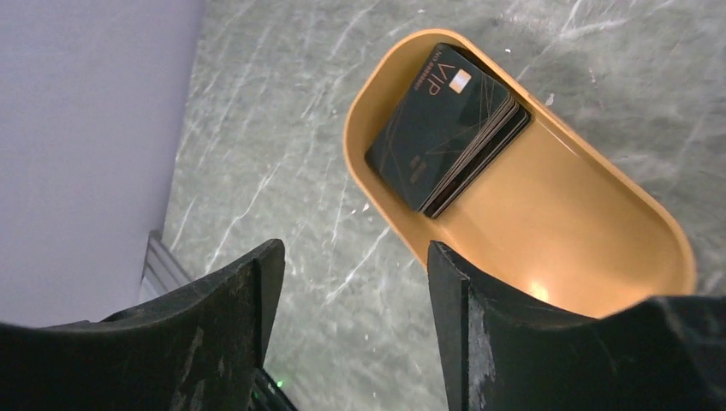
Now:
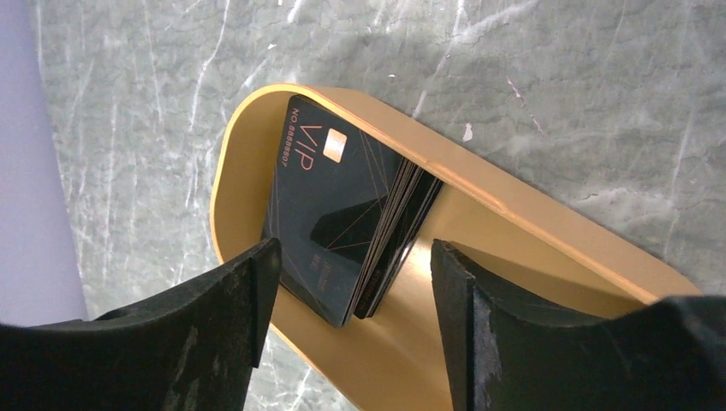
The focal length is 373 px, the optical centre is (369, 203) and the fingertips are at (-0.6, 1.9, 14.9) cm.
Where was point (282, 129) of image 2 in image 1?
[423, 64]
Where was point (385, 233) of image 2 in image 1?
[474, 150]
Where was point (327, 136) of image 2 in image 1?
[456, 74]
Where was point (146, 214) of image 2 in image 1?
[262, 118]
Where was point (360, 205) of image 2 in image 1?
[465, 124]
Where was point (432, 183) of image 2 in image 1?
[521, 120]
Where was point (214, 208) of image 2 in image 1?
[351, 111]
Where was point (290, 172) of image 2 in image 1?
[418, 94]
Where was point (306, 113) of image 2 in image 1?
[446, 55]
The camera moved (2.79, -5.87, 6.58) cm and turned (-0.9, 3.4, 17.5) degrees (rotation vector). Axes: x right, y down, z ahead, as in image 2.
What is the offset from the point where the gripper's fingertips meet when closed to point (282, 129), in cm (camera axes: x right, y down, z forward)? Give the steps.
Same point in image 1: (423, 64)
Lens distortion: small
Corrected for the turn = (423, 64) rotated by (0.9, -3.4, -17.5) degrees = (356, 51)
Shift in y = 51 - 129 = -78 px
Pixels from centre = 51 - 203 = -152 px
Depth = (focal length * move down - pixels from centre * move ahead) / shift = (373 * (-5.87) - (-152) * 6.58) / (-78) = (-2189.51 - (-1000.16)) / (-78) = -1189.35 / (-78) = 15.2 cm
Right of the camera = (x - centre x) * depth / focal length = (282 - 369) * 15.2 / 373 = -3.5 cm
Down from the camera = (y - centre y) * depth / focal length = (129 - 203) * 15.2 / 373 = -3.0 cm
Offset = (right, down, depth) - fingertips = (-3.5, -3.0, 15.2) - (-0.6, 1.9, 14.9) = (-2.9, -4.9, 0.3) cm
Would closing now pinch that exact spot? no
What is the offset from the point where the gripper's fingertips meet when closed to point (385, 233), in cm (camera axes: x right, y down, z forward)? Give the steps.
Same point in image 1: (474, 150)
Lens distortion: small
Corrected for the turn = (474, 150) rotated by (0.9, -3.4, -17.5) degrees = (430, 119)
Shift in y = 119 - 233 = -114 px
Pixels from centre = 119 - 203 = -84 px
Depth = (focal length * move down - pixels from centre * move ahead) / shift = (373 * (-5.87) - (-84) * 6.58) / (-114) = (-2189.51 - (-552.72)) / (-114) = -1636.79 / (-114) = 14.4 cm
Right of the camera = (x - centre x) * depth / focal length = (385 - 369) * 14.4 / 373 = 0.6 cm
Down from the camera = (y - centre y) * depth / focal length = (233 - 203) * 14.4 / 373 = 1.2 cm
Offset = (right, down, depth) - fingertips = (0.6, 1.2, 14.4) - (-0.6, 1.9, 14.9) = (1.2, -0.7, -0.5) cm
Would closing now pinch that exact spot? yes
